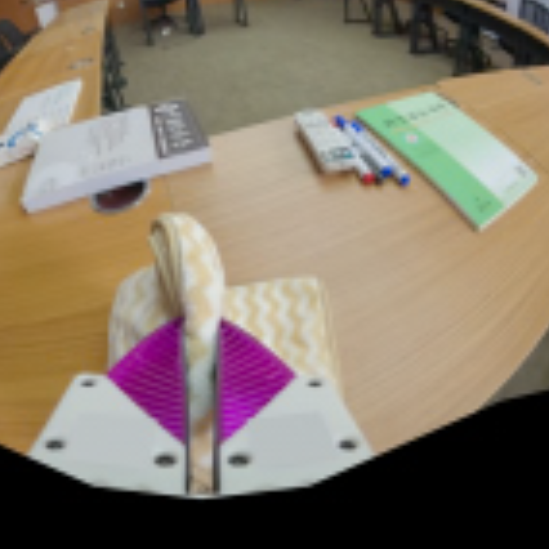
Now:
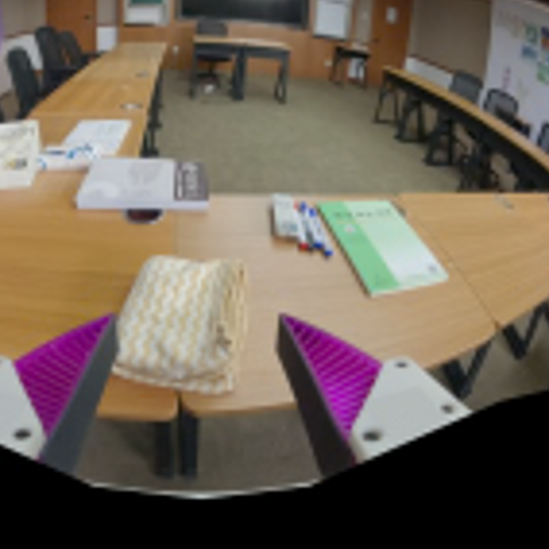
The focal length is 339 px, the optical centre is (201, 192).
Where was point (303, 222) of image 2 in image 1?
[353, 142]
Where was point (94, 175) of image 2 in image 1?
[42, 159]
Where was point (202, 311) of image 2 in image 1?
hidden
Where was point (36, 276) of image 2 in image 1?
out of view
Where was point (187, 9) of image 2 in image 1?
out of view
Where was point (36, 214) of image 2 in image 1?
out of view
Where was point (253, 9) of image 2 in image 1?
out of view
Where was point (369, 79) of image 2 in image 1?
out of view
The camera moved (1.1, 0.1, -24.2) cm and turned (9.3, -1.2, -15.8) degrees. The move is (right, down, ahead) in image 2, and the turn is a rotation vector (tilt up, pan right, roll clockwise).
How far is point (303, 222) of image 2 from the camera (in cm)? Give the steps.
In image 1: (353, 142)
Lens distortion: too large to triangulate
Depth ~ 67.8 cm
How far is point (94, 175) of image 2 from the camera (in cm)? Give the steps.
In image 1: (42, 159)
Lens distortion: too large to triangulate
Depth ~ 77.0 cm
